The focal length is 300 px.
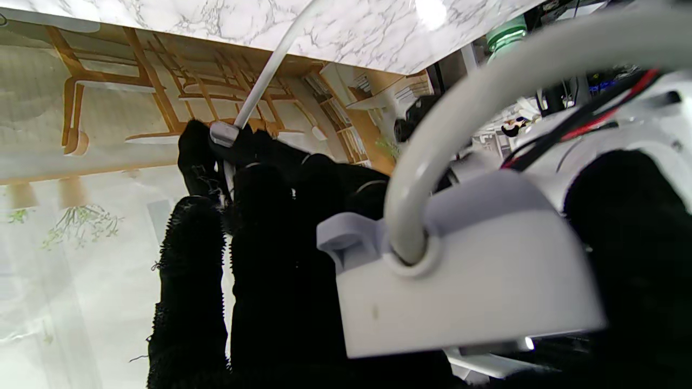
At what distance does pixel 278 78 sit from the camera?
89.8 centimetres

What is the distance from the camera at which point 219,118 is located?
2.216 feet

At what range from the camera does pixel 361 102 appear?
1.136 m

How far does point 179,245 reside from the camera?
0.097 meters

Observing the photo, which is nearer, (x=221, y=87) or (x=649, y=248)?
(x=649, y=248)

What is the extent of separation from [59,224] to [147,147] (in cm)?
18.7

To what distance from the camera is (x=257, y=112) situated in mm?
756

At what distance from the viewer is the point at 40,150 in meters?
0.456

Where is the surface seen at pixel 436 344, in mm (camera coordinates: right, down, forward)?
(20, 30, 61)

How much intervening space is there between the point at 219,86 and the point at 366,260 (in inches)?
30.17

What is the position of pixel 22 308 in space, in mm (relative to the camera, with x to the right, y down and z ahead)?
(-428, 150, 390)

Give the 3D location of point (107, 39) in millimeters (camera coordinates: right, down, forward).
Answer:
(-468, -322, 591)

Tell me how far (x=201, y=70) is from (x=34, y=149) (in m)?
0.378

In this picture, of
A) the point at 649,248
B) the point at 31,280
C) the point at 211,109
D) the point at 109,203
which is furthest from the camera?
the point at 211,109

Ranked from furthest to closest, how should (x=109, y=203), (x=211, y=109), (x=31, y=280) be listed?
(x=211, y=109) > (x=109, y=203) > (x=31, y=280)

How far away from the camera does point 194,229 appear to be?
0.324 feet

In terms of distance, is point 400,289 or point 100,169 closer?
point 400,289

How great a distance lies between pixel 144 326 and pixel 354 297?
0.532 metres

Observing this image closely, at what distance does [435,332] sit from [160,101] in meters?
0.701

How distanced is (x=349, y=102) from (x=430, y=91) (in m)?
0.478

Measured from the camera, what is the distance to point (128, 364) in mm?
438

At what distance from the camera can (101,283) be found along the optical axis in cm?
44.8

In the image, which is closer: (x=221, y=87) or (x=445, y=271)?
(x=445, y=271)
